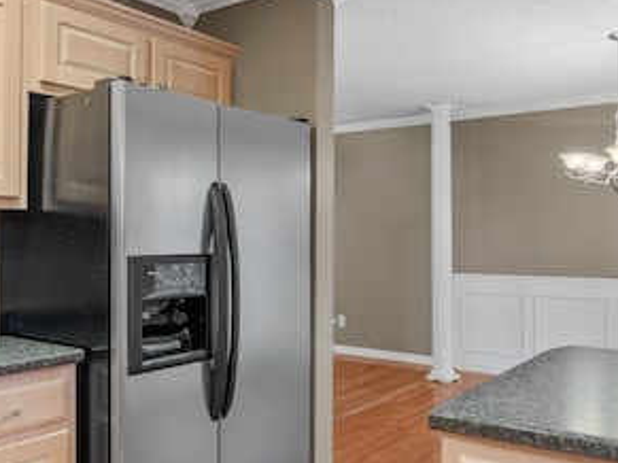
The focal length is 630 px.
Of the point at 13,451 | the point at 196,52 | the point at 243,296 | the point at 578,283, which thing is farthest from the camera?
the point at 578,283

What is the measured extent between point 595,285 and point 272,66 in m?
3.58

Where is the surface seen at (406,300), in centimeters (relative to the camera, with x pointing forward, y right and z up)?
(615, 97, -67)

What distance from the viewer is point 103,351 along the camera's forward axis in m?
2.04

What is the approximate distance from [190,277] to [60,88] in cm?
83

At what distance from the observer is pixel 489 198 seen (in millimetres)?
5684

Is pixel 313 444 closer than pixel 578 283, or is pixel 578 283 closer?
pixel 313 444

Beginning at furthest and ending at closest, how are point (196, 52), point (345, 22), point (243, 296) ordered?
1. point (345, 22)
2. point (196, 52)
3. point (243, 296)

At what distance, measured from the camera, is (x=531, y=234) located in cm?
544

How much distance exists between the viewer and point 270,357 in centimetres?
250

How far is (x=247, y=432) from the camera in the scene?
2410mm

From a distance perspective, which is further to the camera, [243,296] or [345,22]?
[345,22]

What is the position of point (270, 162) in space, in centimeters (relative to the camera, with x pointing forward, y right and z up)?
(249, -14, 27)

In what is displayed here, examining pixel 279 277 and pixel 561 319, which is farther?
pixel 561 319

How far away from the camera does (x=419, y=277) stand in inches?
239

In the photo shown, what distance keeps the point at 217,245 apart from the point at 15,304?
0.78 metres

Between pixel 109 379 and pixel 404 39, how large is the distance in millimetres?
2604

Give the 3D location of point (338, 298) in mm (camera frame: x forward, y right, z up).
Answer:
(6694, 335, -703)

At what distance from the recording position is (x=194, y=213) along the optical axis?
222 centimetres

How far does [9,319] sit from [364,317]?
4.39 metres

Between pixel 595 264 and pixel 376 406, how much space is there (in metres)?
2.18

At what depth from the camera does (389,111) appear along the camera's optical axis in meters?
5.87

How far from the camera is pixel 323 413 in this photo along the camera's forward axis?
2759mm
